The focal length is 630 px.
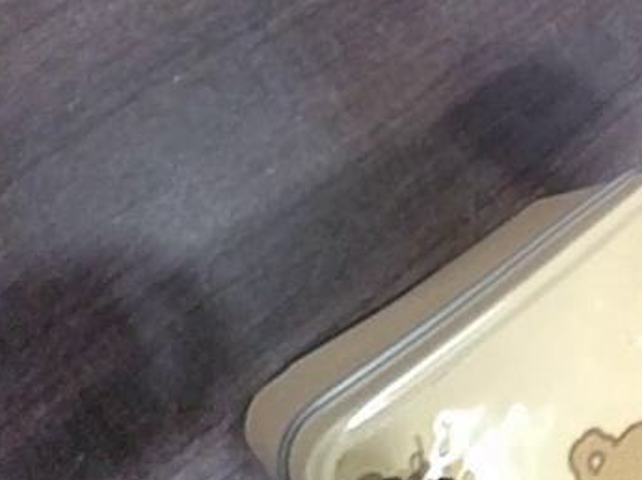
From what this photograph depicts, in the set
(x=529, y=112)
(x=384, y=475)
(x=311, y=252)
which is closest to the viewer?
(x=384, y=475)

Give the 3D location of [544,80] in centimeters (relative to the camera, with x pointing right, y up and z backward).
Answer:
(6.9, 4.9, -18.1)

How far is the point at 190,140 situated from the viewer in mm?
146

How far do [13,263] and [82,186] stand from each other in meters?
0.024

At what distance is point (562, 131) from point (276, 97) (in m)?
0.090

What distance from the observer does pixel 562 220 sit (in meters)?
0.128

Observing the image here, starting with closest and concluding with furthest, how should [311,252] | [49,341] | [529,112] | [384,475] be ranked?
1. [384,475]
2. [49,341]
3. [311,252]
4. [529,112]

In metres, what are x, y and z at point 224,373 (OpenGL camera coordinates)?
(-0.023, -0.031, -0.144)

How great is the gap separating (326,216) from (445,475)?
74mm

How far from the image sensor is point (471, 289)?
11.8cm

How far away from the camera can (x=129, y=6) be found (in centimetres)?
14.4

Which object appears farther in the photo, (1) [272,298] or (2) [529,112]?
(2) [529,112]

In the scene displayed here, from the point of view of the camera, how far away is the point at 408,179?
0.535 ft

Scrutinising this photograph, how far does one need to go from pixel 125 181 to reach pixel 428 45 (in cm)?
9.1

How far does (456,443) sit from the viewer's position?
102 millimetres

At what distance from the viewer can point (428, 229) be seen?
163mm

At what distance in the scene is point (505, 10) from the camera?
0.179 m

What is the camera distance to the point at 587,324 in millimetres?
116

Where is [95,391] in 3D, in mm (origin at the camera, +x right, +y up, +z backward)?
(-51, -35, -135)

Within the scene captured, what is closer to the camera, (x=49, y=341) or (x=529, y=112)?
(x=49, y=341)

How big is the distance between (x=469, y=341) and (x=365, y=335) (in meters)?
0.031

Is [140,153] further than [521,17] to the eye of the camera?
No

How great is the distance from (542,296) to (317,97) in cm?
7.8
